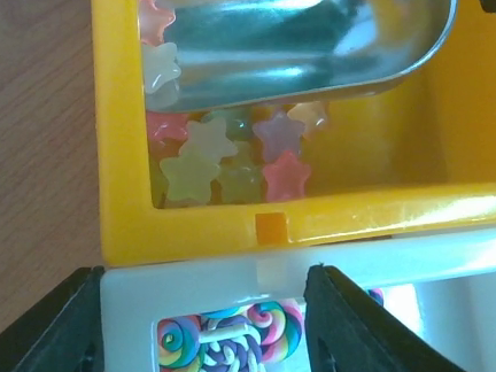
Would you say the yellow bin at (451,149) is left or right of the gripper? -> Right for the yellow bin at (451,149).
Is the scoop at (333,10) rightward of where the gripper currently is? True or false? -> true
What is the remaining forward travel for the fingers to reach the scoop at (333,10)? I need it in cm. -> 8.1 cm along the approach axis.
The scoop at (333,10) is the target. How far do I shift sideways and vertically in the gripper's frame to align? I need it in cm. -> Move 4.1 cm to the right and 4.6 cm up.
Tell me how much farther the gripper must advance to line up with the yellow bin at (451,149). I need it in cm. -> 10.2 cm along the approach axis.
